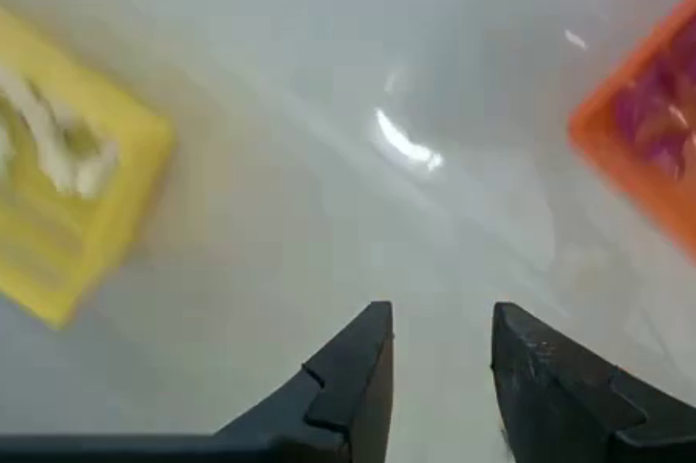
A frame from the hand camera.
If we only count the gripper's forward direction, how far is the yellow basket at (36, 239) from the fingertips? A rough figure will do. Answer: The forward offset of the yellow basket at (36, 239) from the gripper's fingertips along the approach axis is 16 centimeters.
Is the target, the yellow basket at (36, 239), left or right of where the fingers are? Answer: The side of the gripper that the yellow basket at (36, 239) is on is the left.
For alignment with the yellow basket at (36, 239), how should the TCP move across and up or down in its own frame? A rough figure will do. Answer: The alignment correction needed for the yellow basket at (36, 239) in the tool frame is 21 centimeters left and 4 centimeters down.
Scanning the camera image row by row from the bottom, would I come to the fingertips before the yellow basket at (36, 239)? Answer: Yes.
